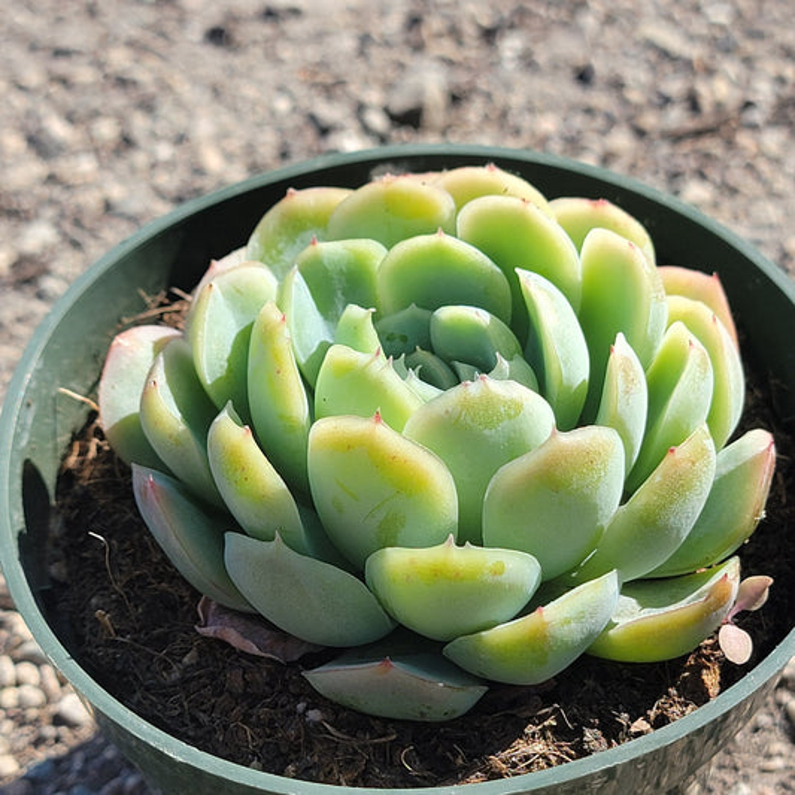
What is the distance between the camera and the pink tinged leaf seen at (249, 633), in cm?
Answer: around 21.9 centimetres
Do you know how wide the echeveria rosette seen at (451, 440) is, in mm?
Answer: around 83 millimetres
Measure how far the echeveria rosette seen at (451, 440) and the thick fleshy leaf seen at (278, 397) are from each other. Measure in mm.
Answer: around 23 millimetres
